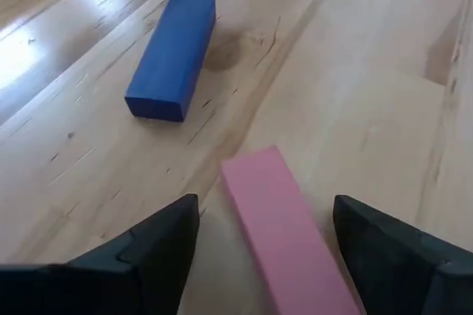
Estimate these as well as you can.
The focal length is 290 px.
Q: If something were placed exactly halfway between the pink block @ (300, 272) and the blue block @ (159, 92), would it appear to the left of the pink block @ (300, 272)?
A: no
B: yes
A: B
Q: Would a small rightward step of the gripper, as seen by the wrist camera, shrink its side-to-side gap to the blue block @ (159, 92)?
A: no
B: yes
A: A
Q: Turn the image upside down: which of the blue block @ (159, 92) or the pink block @ (300, 272) would now appear lower?
A: the pink block
B: the blue block
A: B
